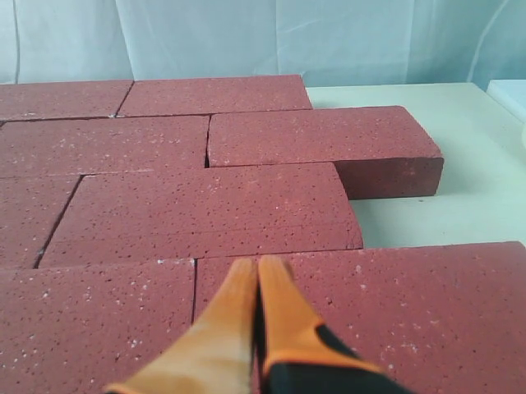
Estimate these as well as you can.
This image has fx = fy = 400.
Q: How far am I from the bricks, measured at the fingertips?
A: 22.1 cm
